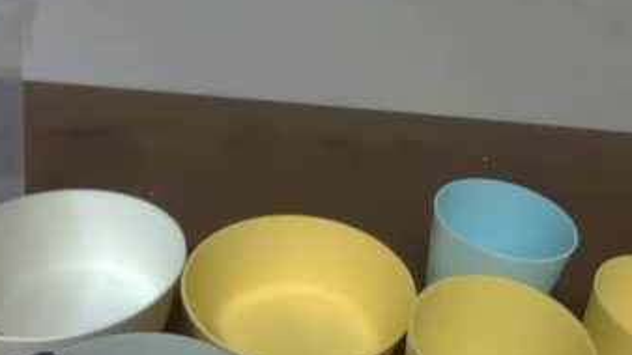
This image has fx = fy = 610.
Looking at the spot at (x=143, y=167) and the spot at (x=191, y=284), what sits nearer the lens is the spot at (x=191, y=284).
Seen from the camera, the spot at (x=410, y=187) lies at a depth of 0.497 meters.
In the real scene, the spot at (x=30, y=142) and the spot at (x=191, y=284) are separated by 0.261 meters, point to point.
